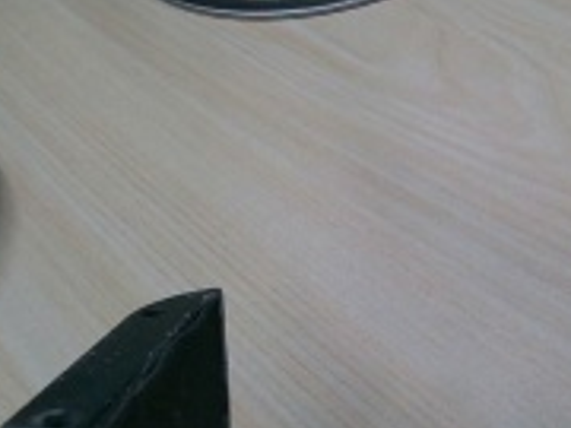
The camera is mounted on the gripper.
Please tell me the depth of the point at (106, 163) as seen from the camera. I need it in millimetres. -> 207 mm
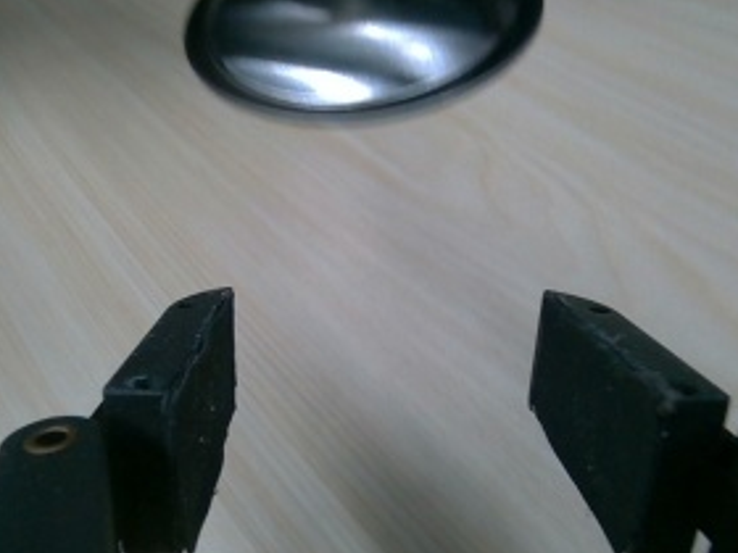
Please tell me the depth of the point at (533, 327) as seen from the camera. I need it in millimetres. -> 154 mm
